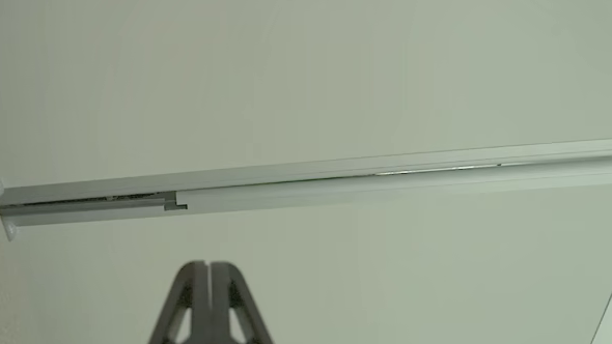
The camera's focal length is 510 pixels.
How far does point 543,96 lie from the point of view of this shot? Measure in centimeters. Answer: Somewhere near 79.4 centimeters.
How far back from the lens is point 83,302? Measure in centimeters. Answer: Depth: 76.1 centimeters.
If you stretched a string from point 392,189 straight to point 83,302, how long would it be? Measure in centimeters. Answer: It comes to 51.8 centimeters.
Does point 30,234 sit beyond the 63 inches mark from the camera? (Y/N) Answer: N
